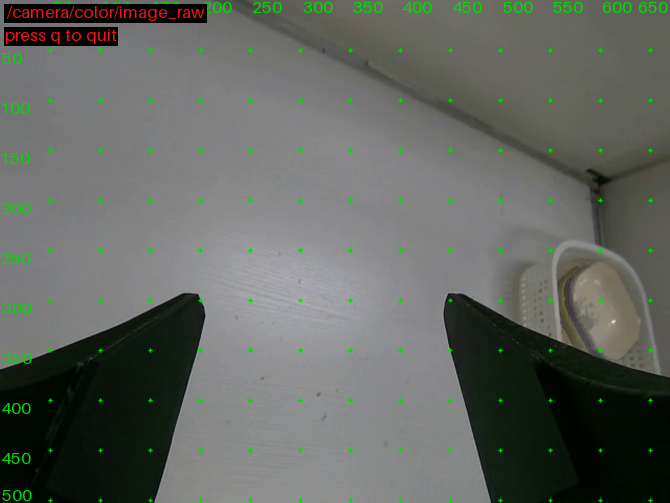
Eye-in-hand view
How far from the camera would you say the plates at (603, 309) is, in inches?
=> 27.3
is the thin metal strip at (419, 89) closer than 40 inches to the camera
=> Yes
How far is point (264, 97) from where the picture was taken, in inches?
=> 22.3
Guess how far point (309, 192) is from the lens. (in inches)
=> 22.0
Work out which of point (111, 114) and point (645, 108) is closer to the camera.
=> point (111, 114)
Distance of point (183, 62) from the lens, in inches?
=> 20.7
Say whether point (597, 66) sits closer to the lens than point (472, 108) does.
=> Yes
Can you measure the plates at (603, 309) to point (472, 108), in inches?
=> 16.5
